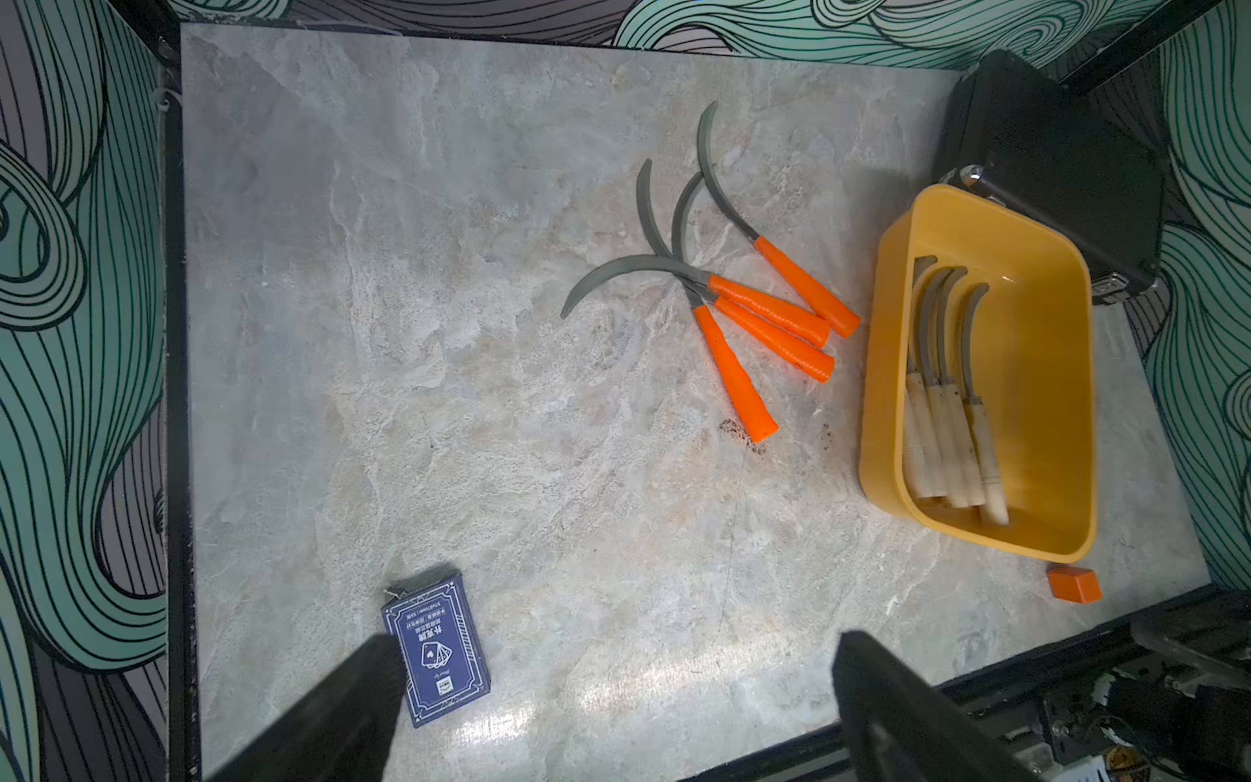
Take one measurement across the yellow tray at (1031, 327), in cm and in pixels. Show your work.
Real size ~ 25.8 cm
Edges: (867, 363), (1092, 380)
Size in the image = sqrt((1092 - 867)**2 + (380 - 363)**2) = 226 px
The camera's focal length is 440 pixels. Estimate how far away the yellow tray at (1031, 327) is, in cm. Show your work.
Depth = focal length * real size / size in the image = 440 * 25.8 / 226 = 50.2 cm
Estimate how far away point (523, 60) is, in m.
0.472
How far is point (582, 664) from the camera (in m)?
0.391
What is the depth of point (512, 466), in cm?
40.3
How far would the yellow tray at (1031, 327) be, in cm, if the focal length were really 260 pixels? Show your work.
Depth = focal length * real size / size in the image = 260 * 25.8 / 226 = 29.7 cm
